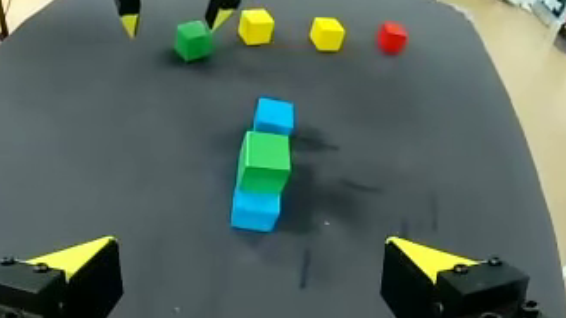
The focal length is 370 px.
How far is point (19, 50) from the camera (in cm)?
34.4
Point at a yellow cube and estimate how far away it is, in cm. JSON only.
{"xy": [328, 33], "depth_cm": 43.3}
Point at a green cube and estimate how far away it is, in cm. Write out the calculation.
Location: (266, 158)
Edge pixels: (261, 192), (269, 133)
Apparent span = √((269 - 261)² + (192 - 133)²) = 60 px
Actual span ≈ 3.9 cm
Depth = focal length × actual span / apparent span = 370 × 3.9 / 60 = 24.1 cm
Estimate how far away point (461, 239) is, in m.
0.283
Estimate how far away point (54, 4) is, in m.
0.419
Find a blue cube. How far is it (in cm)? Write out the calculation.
Location: (256, 213)
Edge pixels: (232, 208), (278, 214)
Apparent span = √((278 - 232)² + (214 - 208)²) = 46 px
Actual span ≈ 3.2 cm
Depth = focal length × actual span / apparent span = 370 × 3.2 / 46 = 25.7 cm
